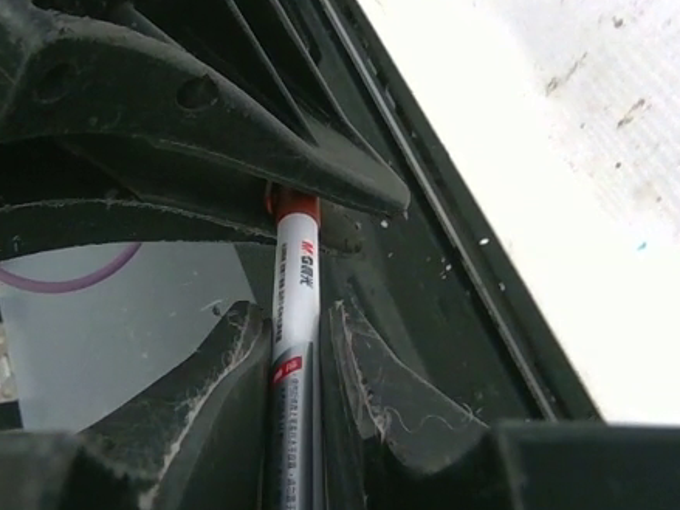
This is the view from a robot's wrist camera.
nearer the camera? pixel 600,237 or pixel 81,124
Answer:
Pixel 81,124
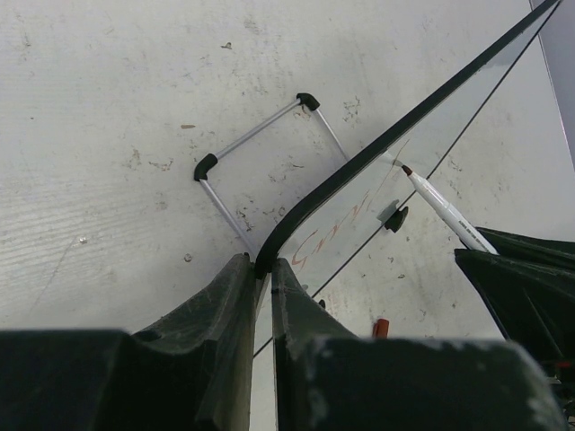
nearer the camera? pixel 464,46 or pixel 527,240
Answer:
Pixel 527,240
